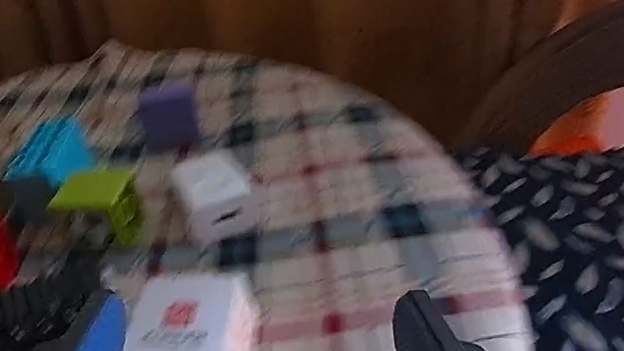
Input: Across, is the purple cube near (168, 107) bigger than 0.07 metres?
Output: No.
Input: Find the depth of the purple cube near (168, 107). Answer in a sentence.
Output: The purple cube near (168, 107) appears at a camera distance of 0.299 metres.
